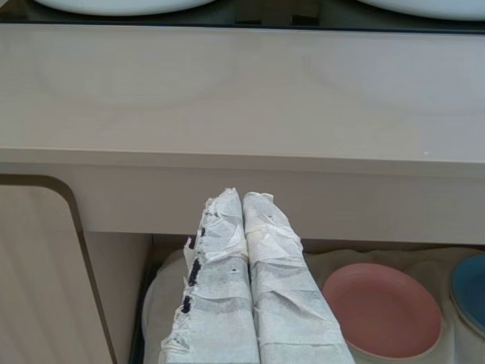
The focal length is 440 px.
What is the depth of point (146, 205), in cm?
40.8
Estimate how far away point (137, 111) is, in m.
0.403
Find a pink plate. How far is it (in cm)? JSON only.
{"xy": [381, 311], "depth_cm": 75.9}
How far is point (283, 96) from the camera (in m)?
0.426
